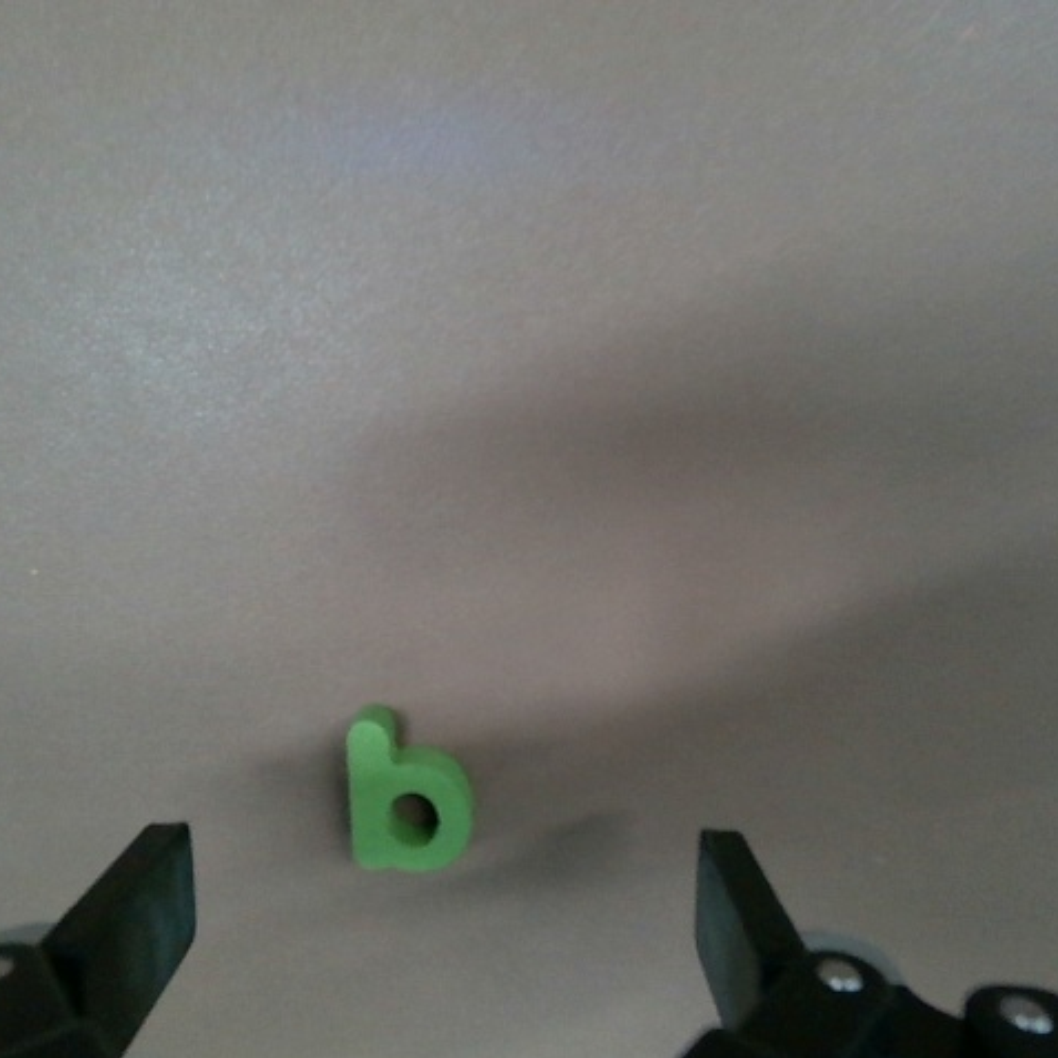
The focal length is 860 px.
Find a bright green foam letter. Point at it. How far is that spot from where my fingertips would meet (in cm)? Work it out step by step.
Where the fingertips would meet: pixel (452, 848), depth ≈ 16.4 cm
Bright green foam letter: pixel (387, 775), depth ≈ 16.9 cm
Ahead = object depth - fingertip depth = 16.9 - 16.4 = 0.5 cm
Right of the fingertips ≈ -1.3 cm
Down from the fingertips ≈ -1.2 cm
Total distance = √(ahead² + right² + down²) = √(0.5² + (-1.3)² + (-1.2)²) = 1.8 cm
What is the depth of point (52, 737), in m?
0.18
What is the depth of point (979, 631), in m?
0.17
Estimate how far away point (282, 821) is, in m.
0.18
